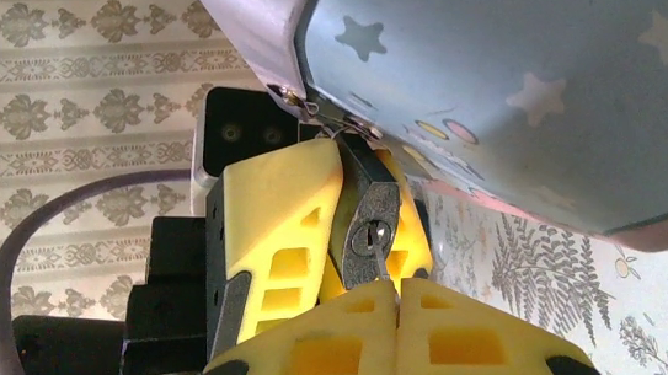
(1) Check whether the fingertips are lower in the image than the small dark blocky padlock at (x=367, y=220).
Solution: yes
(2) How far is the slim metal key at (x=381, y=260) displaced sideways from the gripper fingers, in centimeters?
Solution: left 0.3 centimeters
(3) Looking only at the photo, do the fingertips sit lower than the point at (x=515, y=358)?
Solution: no
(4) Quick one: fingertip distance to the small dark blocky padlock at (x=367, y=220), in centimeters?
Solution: 2.7 centimeters
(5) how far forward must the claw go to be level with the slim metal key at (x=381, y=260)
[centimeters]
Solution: 2.7 centimeters
